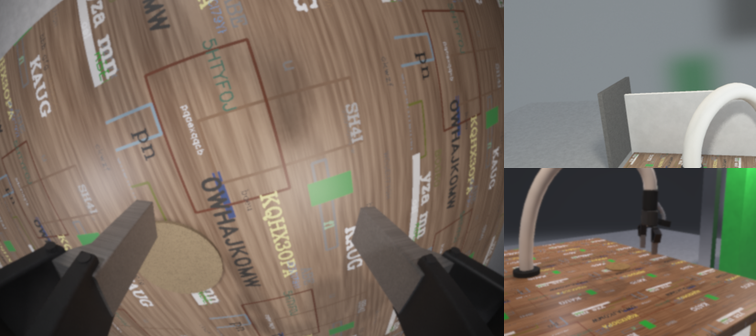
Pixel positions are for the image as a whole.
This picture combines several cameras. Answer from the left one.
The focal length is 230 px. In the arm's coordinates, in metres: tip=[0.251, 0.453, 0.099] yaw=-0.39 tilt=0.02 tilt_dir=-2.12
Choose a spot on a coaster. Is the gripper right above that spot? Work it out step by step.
Coaster: at (182, 259)
Spot straight below the gripper: (253, 172)
Offset right in the image: about -0.059 m
Offset up in the image: about -0.089 m
Image right, in the arm's axes = (cos(yaw), sin(yaw)) = (cos(-0.39), sin(-0.39)) = (0.925, -0.380)
Image up, in the arm's axes = (-sin(yaw), cos(yaw)) = (0.380, 0.925)
Move = offset right * image right + offset up * image up = -0.059 * (0.925, -0.380) + (-0.089) * (0.380, 0.925) = (-0.088, -0.060) m
New position = tip + move = (0.251, 0.453) + (-0.088, -0.060) = (0.163, 0.393) m
Distance to move = sqrt((-0.088)^2 + (-0.060)^2) = 0.107 m
Lined up (within 0.02 m)? 0.107 >= 0.02, so no
